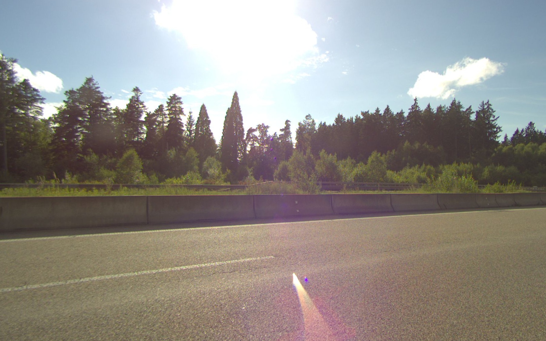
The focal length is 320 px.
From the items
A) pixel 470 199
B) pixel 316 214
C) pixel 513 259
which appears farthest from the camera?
pixel 470 199

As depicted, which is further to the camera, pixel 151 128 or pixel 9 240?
pixel 151 128

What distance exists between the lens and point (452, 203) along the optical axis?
16.8 meters

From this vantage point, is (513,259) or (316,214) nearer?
(513,259)

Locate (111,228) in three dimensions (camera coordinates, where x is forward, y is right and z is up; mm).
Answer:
(8261, -4158, -1448)

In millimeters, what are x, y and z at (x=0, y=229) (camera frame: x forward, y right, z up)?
(7744, -6543, -1355)

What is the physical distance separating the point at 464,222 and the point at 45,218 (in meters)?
12.6

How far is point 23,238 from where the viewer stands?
22.3 ft

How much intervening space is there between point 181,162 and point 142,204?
60327 millimetres

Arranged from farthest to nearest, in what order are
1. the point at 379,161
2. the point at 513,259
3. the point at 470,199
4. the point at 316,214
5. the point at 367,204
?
the point at 379,161 > the point at 470,199 > the point at 367,204 > the point at 316,214 > the point at 513,259

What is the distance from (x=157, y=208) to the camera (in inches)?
381

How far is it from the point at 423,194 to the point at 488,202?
5.88 meters

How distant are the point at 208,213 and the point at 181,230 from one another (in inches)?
86.0

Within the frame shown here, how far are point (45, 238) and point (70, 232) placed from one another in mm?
797

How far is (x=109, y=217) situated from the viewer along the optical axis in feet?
29.2

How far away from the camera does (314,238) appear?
7401mm

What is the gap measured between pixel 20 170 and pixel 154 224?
2553 inches

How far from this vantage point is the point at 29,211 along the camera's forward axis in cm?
817

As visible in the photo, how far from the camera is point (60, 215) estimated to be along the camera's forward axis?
27.7ft

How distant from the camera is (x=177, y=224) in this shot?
30.3 feet

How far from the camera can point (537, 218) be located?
41.0 ft

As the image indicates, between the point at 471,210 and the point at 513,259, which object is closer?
the point at 513,259

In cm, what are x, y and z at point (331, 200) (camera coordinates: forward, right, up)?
(1306, 243, -117)
